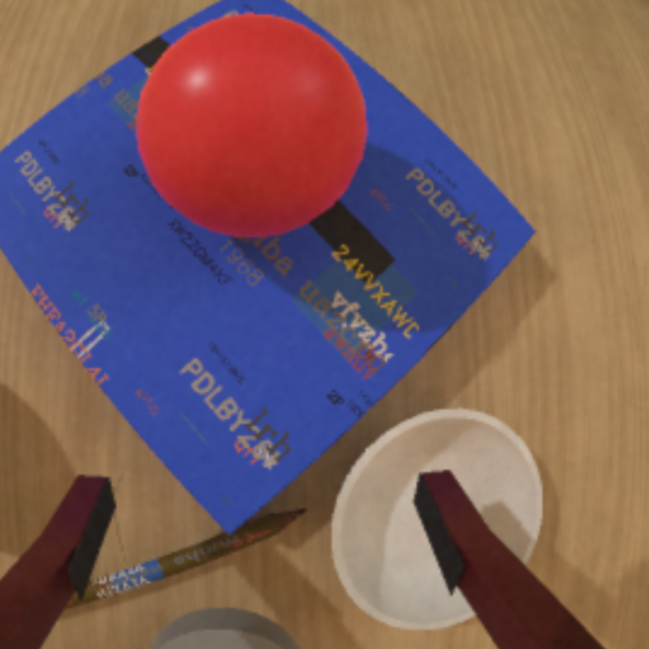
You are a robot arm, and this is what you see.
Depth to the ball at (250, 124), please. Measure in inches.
The depth is 4 in.
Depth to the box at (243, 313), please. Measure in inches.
The depth is 6 in.
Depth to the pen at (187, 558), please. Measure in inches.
The depth is 6 in.
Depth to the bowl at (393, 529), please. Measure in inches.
The depth is 7 in.
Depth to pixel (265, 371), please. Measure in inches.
The depth is 6 in.
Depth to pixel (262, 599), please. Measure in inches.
The depth is 6 in.
